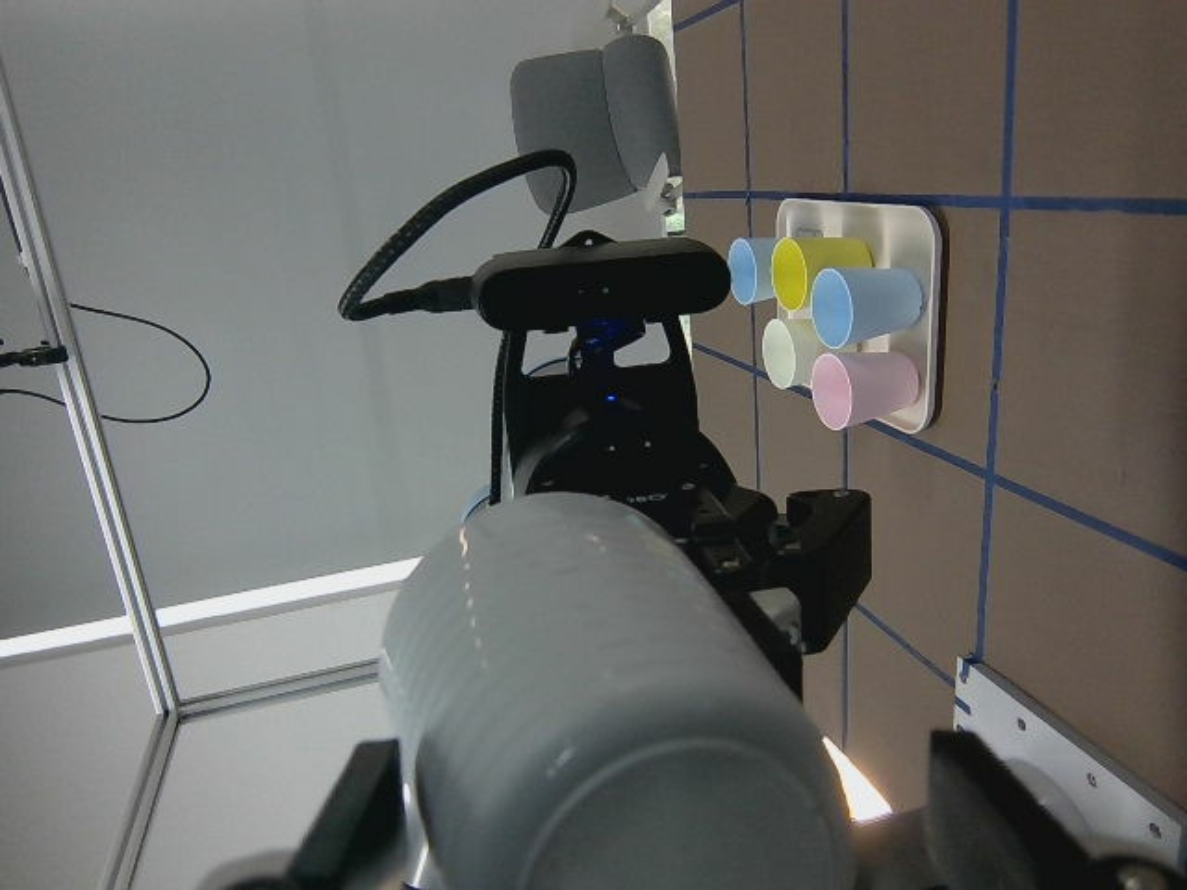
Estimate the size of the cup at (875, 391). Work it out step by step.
True span ≈ 10.1 cm
Opposite edges: (813, 391), (918, 391)
Span in the image = 918 − 813 = 105 px
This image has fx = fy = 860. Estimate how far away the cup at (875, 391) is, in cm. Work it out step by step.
Depth = focal length × true span / span in the image = 860 × 10.1 / 105 = 82.7 cm
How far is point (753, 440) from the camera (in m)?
1.247
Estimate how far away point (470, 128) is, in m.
2.135
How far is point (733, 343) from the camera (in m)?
1.264
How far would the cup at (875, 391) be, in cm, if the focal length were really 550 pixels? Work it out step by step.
Depth = focal length × true span / span in the image = 550 × 10.1 / 105 = 52.9 cm
